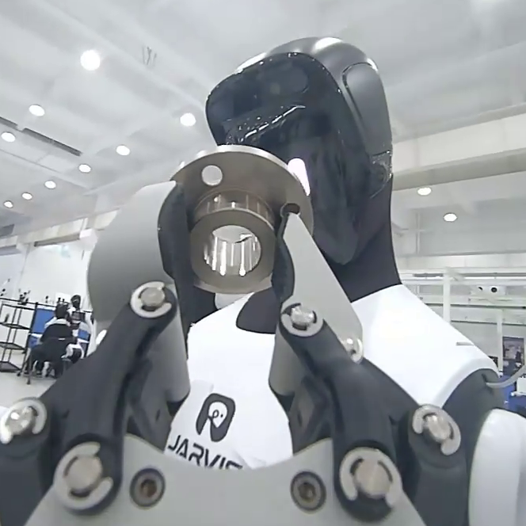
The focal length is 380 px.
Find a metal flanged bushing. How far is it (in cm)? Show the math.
Location: (237, 192)
Edge pixels: (232, 146), (262, 288)
Apparent size = √((262 − 232)² + (288 − 146)²) = 145 px
True size ≈ 5.2 cm
Depth = focal length × true size ÷ apparent size = 380 × 5.2 ÷ 145 = 13.6 cm
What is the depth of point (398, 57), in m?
4.894
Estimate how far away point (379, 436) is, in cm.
6.5
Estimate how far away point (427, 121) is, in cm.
586.2
